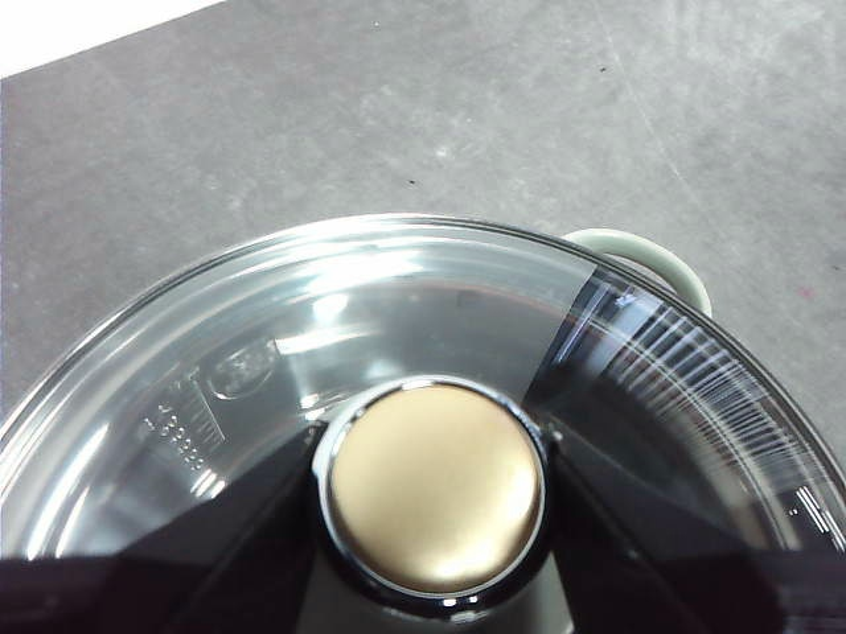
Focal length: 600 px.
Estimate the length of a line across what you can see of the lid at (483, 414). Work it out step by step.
Physical size ≈ 22.8 cm
Opposite edges: (12, 414), (800, 414)
Size in pixels = 800 - 12 = 788 px
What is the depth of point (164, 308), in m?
0.184
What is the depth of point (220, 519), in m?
0.088
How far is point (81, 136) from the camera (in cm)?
43.8
